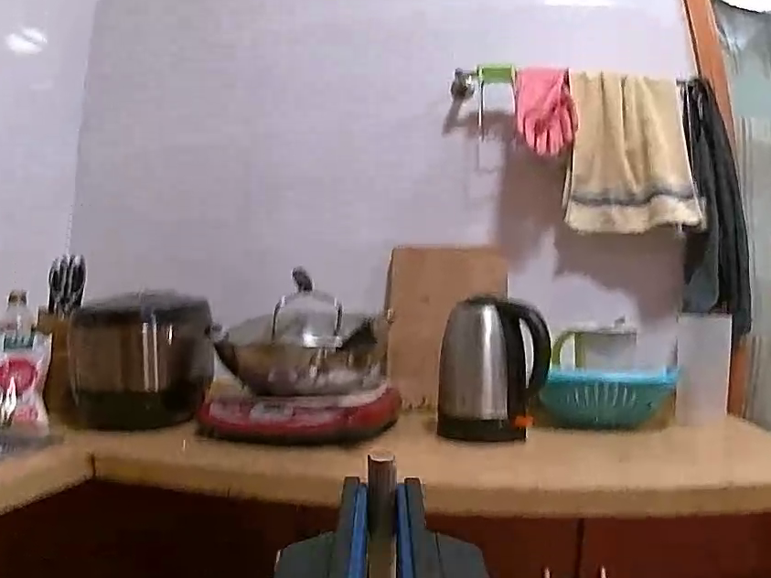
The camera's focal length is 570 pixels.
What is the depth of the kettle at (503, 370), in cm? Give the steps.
Physical size ~ 17.6 cm
Edge pixels: (440, 364), (546, 375)
Size in pixels = sqrt((546 - 440)**2 + (375 - 364)**2) = 107 px
Depth = focal length * physical size / size in pixels = 570 * 17.6 / 107 = 93.8 cm
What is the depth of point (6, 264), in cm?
121.5
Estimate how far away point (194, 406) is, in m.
1.018
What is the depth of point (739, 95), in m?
1.302
